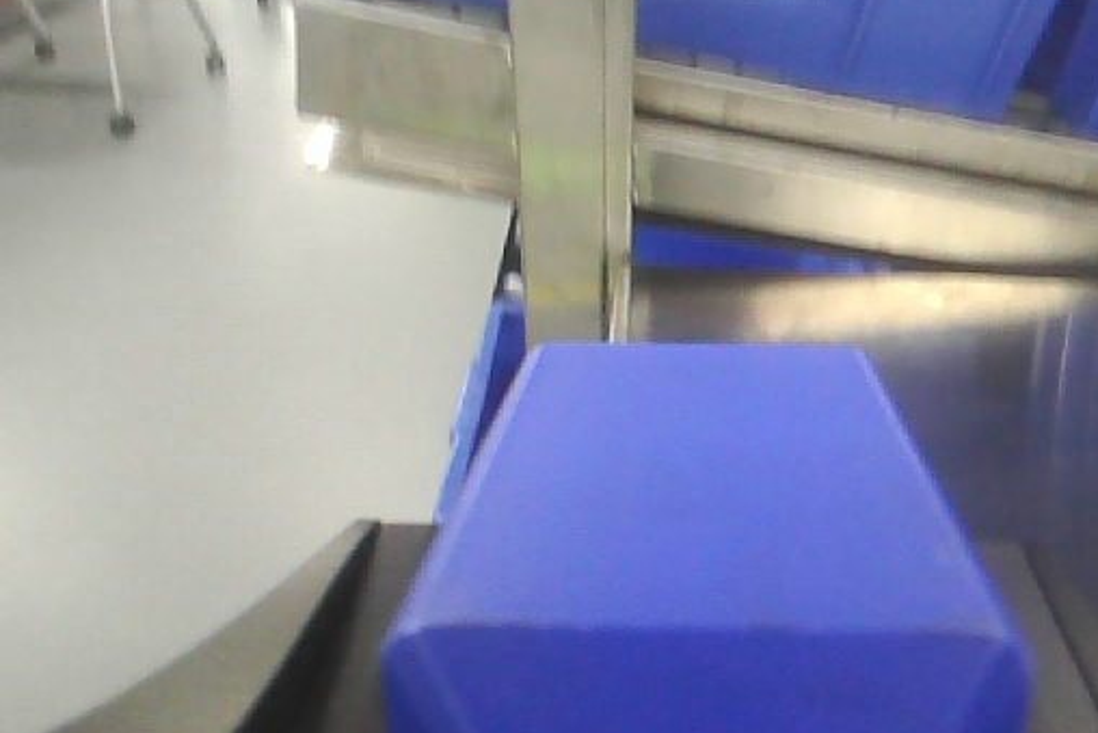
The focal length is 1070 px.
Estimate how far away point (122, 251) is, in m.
2.025
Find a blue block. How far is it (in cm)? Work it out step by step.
Pixel: (703, 654)
Edge pixels: (390, 639), (1021, 645)
Apparent size = √((1021 − 390)² + (645 − 639)²) = 631 px
Real size ≈ 4.1 cm
Depth = focal length × real size ÷ apparent size = 1070 × 4.1 ÷ 631 = 7.0 cm
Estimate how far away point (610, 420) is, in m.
0.105
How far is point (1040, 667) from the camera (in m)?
0.093
